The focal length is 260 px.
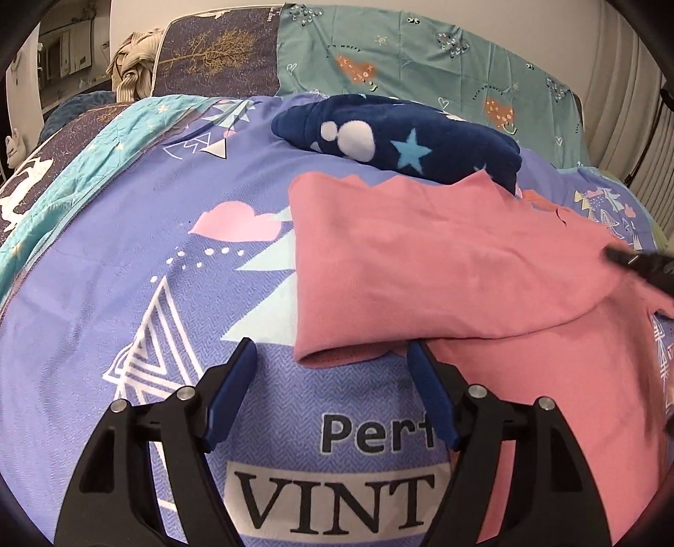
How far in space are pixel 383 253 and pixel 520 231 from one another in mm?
171

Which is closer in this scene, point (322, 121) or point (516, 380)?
point (516, 380)

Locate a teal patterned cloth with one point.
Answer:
(421, 55)

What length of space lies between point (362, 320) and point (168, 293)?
0.393 feet

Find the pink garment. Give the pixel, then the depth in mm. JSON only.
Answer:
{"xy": [442, 269], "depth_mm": 153}

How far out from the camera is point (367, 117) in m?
0.309

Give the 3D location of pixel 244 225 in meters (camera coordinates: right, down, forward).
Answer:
(-0.070, -0.038, 0.191)

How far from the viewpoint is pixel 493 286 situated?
0.152m

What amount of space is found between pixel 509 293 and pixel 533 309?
23 millimetres

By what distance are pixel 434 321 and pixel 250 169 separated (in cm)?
23.9

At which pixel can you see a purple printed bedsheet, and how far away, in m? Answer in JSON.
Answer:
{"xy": [127, 261], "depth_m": 0.176}

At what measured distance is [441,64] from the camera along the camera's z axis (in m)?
0.653

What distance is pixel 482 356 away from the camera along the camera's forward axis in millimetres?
120

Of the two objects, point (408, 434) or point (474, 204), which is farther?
point (474, 204)

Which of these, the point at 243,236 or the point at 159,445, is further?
the point at 243,236

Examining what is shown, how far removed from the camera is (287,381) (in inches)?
4.49

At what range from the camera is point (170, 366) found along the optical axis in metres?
0.113

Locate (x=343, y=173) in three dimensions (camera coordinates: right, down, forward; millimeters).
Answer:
(11, -109, 265)

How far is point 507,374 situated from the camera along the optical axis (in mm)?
113

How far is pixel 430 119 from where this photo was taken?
0.902 ft
